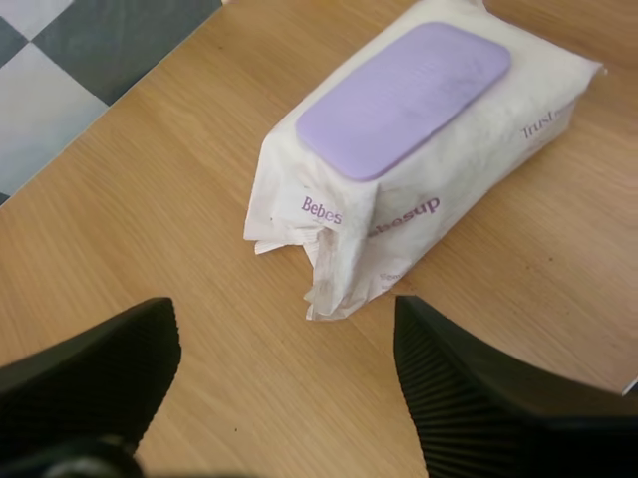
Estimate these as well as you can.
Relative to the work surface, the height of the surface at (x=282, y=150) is 0.07m.
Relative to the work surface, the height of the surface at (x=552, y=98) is 0.06m.
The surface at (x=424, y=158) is 0.08m above the work surface.
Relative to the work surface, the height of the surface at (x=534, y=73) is 0.07m.
